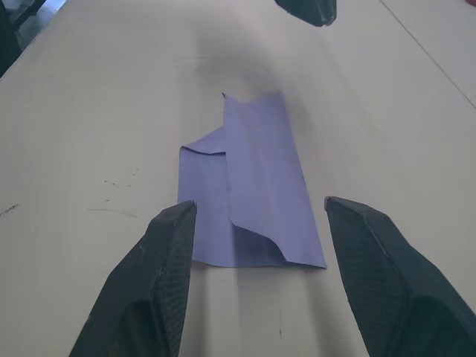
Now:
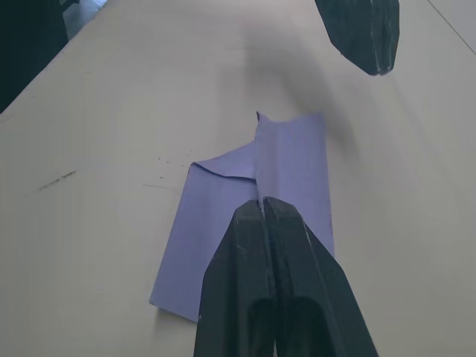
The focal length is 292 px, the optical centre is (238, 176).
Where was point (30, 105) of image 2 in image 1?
out of view
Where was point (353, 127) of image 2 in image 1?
[301, 126]
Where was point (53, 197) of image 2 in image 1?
out of view
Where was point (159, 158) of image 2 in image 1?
[109, 178]
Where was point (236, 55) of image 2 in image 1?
[185, 65]
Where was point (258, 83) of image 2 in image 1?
[207, 91]
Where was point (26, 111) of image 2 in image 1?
out of view
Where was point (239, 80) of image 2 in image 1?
[189, 90]
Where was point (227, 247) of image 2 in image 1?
on the gripper
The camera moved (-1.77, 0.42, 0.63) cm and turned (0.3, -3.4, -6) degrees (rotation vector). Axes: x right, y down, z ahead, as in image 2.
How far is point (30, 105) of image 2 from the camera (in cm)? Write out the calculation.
Match in image 1: out of view, so can't triangulate
Estimated depth: about 15.7 cm
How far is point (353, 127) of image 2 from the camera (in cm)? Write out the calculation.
Match in image 1: (301, 126)
Lens distortion: small
Corrected for the turn = (301, 126) rotated by (-0.3, 3.4, 6) degrees = (324, 135)
Disparity in x = 324 - 353 = -29 px
Pixels from centre = 324 - 238 = 86 px
Depth = (focal length * move right - pixels from centre * move ahead) / disparity = (292 * (-1.77) - 86 * 0.63) / (-29) = (-516.84 - 54.18) / (-29) = -571.02 / (-29) = 19.7 cm
